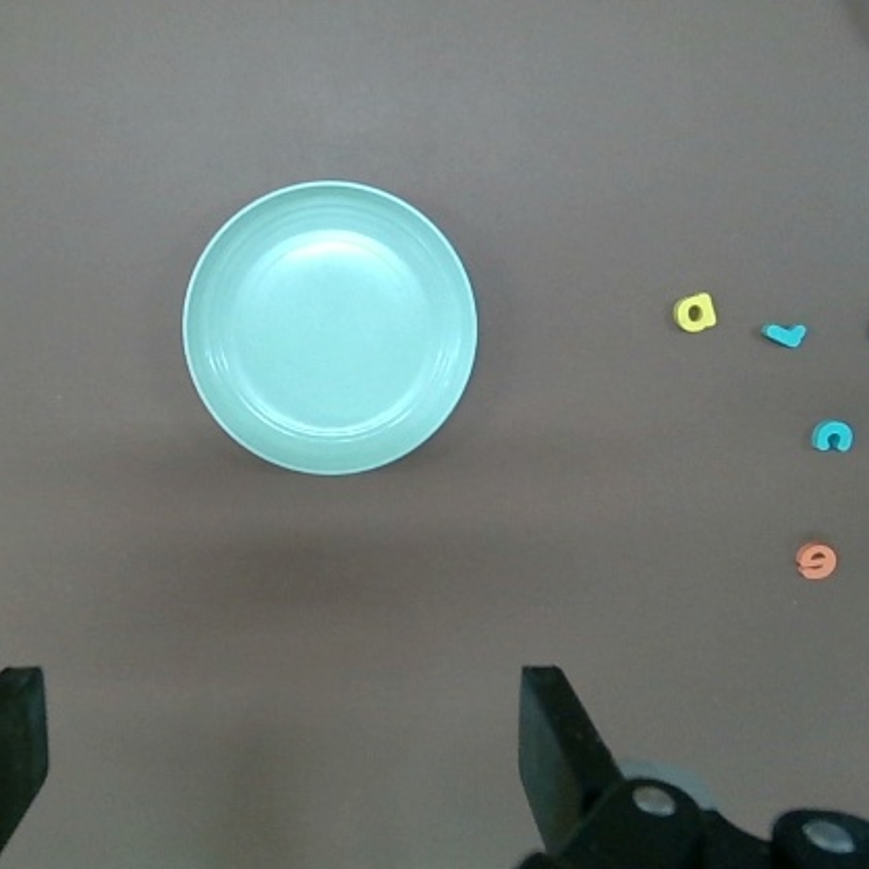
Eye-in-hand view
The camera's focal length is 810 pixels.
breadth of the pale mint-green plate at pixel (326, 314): 19.7 centimeters
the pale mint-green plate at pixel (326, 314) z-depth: 55.4 centimeters
